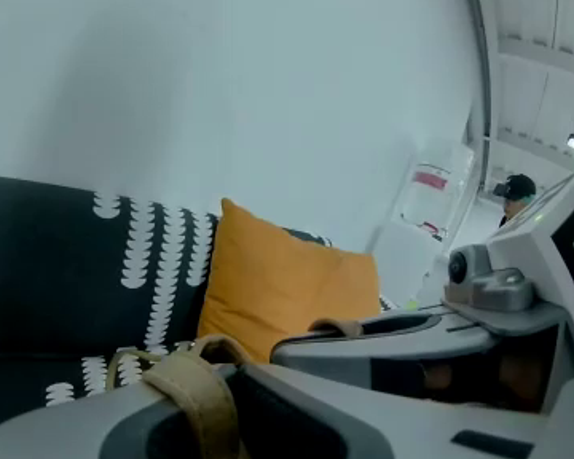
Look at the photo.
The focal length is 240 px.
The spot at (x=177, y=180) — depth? 49.5 centimeters or so.
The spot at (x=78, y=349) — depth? 33.1 centimeters or so.
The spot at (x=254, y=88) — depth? 54.3 centimeters or so.
